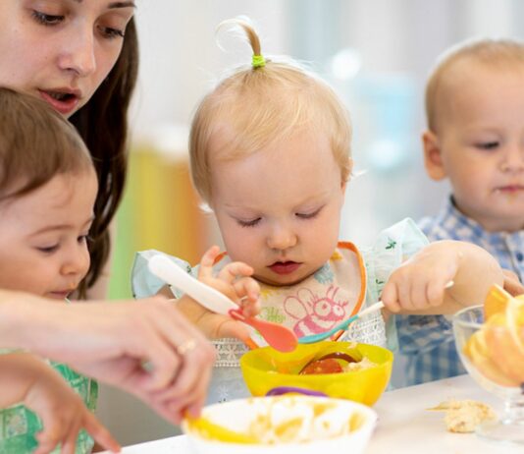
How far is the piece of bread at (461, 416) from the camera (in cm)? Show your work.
Endpoints: (428, 410), (491, 408)
Real size ≈ 5.2 cm
Size in pixels = √((491 − 428)² + (410 − 408)²) = 63 px
Focal length ≈ 1450 px
Depth = focal length × real size / size in pixels = 1450 × 5.2 / 63 = 119.7 cm
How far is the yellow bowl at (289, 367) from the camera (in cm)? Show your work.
Endpoints: (240, 361), (391, 374)
Real size ≈ 12.4 cm
Size in pixels = √((391 − 240)² + (374 − 361)²) = 152 px
Depth = focal length × real size / size in pixels = 1450 × 12.4 / 152 = 118.3 cm
